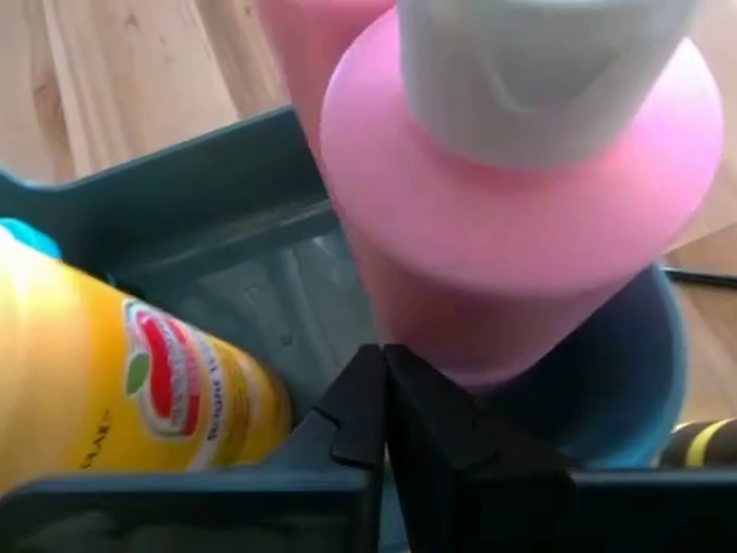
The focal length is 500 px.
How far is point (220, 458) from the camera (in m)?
0.12
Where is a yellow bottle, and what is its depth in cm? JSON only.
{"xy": [23, 377], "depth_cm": 6.5}
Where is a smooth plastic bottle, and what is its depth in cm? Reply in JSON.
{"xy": [522, 117], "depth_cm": 4.7}
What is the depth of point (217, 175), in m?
0.19
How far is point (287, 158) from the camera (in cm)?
19.4
